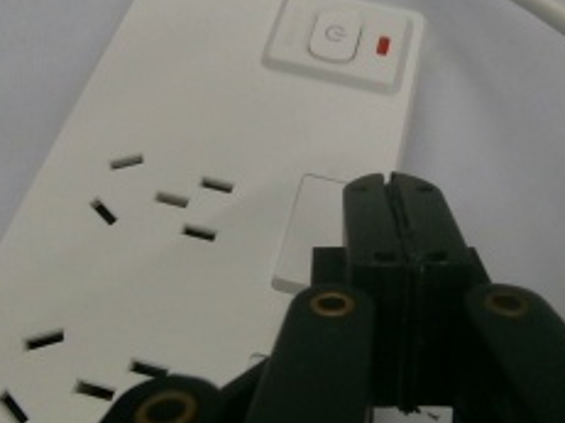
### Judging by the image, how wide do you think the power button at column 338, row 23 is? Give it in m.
approx. 0.012 metres

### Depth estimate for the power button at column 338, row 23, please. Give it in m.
approx. 0.149 metres

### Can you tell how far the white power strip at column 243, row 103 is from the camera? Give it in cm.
approx. 13.8 centimetres

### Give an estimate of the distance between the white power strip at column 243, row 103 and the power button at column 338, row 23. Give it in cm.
approx. 3.7 centimetres

